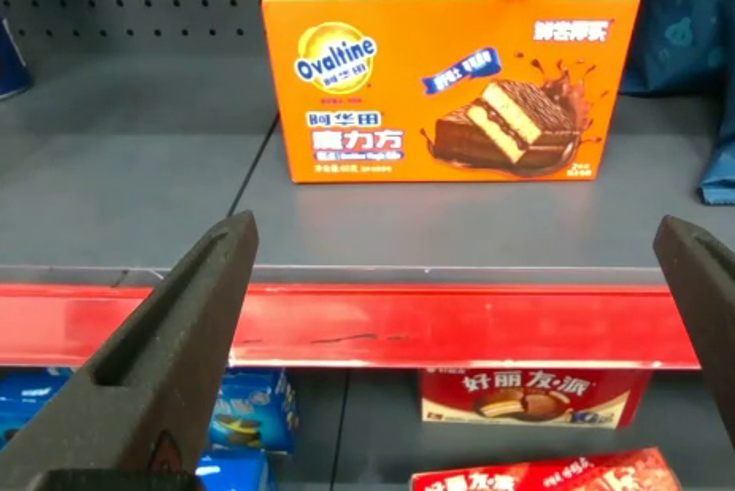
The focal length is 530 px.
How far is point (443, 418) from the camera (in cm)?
61.5
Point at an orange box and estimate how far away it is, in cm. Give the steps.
Position in the image: (450, 78)
Opposite edges: (276, 80), (620, 76)
Apparent size = √((620 - 276)² + (80 - 76)²) = 344 px
Real size ≈ 18.0 cm
Depth = focal length · real size / apparent size = 530 · 18.0 / 344 = 27.7 cm
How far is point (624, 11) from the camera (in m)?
0.260
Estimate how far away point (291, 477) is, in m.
0.566
